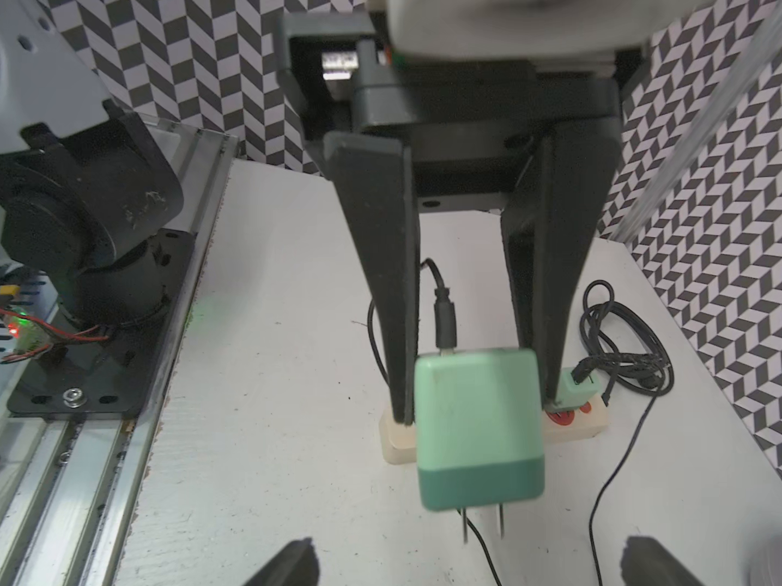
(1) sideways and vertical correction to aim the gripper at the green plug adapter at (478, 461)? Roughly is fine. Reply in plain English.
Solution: You'd go 6 millimeters to the right and 12 millimeters up.
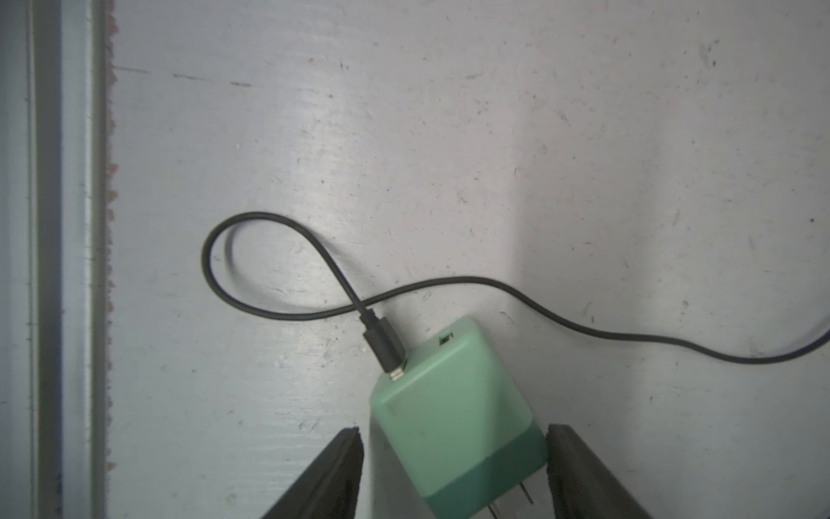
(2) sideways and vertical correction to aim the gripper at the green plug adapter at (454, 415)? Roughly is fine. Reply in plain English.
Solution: You'd go 2 millimeters to the right and 17 millimeters up.
